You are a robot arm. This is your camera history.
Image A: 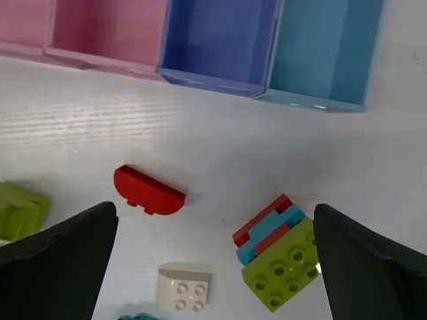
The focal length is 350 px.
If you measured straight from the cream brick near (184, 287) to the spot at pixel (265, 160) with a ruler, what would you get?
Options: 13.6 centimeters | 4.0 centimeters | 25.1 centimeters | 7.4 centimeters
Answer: 13.6 centimeters
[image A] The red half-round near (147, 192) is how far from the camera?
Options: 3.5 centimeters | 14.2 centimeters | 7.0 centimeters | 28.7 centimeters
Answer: 28.7 centimeters
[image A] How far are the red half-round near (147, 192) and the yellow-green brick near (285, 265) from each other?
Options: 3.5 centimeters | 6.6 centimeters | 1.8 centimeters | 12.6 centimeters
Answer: 12.6 centimeters
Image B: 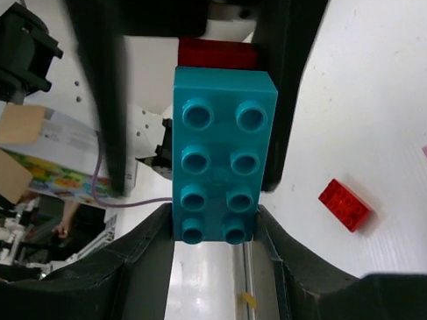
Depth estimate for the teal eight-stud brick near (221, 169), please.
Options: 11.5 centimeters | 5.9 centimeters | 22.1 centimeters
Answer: 11.5 centimeters
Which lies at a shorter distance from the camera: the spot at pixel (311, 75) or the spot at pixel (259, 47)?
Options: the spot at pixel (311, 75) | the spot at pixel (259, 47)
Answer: the spot at pixel (259, 47)
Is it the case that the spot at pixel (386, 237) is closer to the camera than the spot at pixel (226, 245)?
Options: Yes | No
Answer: Yes
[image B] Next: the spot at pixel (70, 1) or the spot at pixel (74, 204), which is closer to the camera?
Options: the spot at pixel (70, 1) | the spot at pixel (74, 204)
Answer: the spot at pixel (70, 1)
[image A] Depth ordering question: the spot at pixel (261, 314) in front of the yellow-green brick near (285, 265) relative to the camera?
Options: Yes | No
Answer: No
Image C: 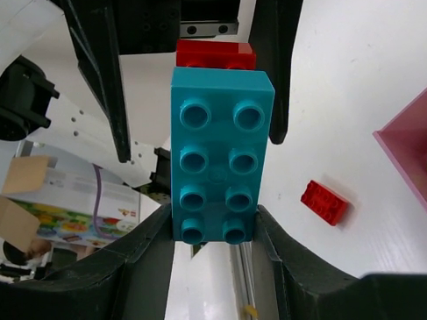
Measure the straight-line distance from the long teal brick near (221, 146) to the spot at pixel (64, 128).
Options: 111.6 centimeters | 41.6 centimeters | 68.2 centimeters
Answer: 41.6 centimeters
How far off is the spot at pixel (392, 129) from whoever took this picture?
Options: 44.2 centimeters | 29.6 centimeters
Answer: 29.6 centimeters
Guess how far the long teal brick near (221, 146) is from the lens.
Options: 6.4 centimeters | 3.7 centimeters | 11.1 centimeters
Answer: 11.1 centimeters
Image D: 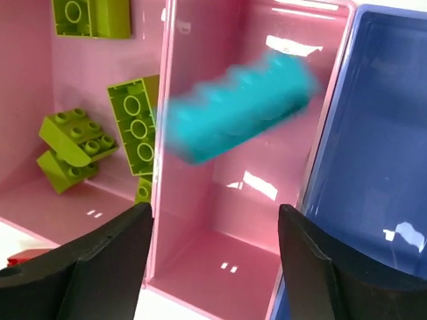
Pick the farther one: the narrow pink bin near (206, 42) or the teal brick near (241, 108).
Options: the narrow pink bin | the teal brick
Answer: the narrow pink bin
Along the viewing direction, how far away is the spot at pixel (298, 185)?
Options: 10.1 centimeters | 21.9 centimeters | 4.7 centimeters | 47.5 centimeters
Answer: 21.9 centimeters
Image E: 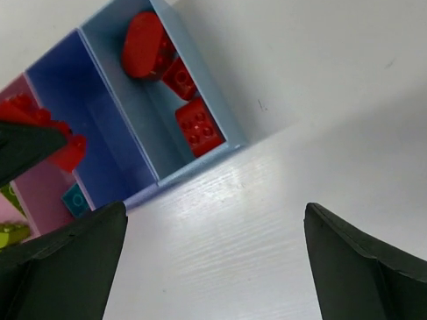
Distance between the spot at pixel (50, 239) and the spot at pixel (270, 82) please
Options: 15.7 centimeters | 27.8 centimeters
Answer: 27.8 centimeters
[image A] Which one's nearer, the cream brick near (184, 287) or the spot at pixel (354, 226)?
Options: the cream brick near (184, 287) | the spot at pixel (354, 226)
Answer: the spot at pixel (354, 226)
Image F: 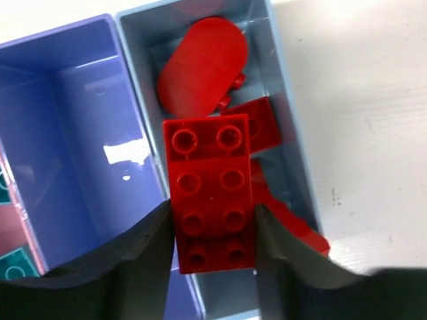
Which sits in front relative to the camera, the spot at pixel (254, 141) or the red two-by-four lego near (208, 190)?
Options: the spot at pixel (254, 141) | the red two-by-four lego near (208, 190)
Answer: the red two-by-four lego near (208, 190)
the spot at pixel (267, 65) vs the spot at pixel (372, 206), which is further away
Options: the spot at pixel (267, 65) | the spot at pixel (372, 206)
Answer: the spot at pixel (372, 206)
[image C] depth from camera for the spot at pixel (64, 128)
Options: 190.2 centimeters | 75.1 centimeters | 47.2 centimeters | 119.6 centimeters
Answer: 47.2 centimeters
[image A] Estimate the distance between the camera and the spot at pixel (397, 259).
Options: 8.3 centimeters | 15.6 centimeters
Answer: 8.3 centimeters
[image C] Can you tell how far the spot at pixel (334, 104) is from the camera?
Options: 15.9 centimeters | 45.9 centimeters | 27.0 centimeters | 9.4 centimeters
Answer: 45.9 centimeters
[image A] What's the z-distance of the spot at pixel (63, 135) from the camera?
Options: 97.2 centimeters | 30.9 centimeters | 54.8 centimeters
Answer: 30.9 centimeters
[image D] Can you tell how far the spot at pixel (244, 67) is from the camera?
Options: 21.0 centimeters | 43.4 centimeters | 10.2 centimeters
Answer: 21.0 centimeters
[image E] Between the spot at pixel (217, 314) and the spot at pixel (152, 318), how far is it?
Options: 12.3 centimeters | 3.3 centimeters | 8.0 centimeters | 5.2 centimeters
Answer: 8.0 centimeters
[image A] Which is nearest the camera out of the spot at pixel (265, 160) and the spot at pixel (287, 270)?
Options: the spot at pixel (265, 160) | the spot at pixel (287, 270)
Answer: the spot at pixel (287, 270)
